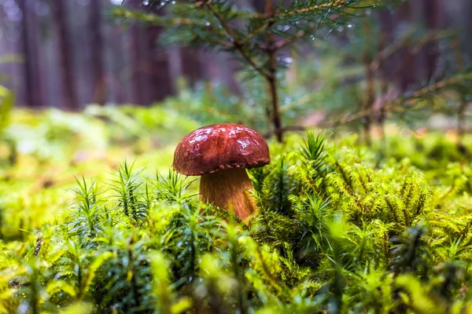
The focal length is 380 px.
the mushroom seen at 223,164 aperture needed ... 81 millimetres
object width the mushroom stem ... 37 millimetres
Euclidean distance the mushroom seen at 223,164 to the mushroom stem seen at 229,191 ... 35 millimetres
